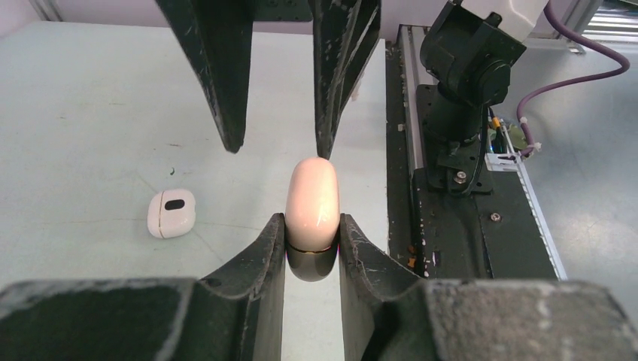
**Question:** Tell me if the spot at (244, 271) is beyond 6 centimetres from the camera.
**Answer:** Yes

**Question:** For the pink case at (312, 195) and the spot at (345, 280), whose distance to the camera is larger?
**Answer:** The pink case at (312, 195)

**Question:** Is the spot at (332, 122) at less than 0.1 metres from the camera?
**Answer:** No

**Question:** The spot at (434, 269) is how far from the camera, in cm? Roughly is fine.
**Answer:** 30 centimetres

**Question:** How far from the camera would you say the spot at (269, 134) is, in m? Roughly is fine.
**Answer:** 0.42 metres

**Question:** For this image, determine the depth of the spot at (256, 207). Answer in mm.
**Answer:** 347 millimetres

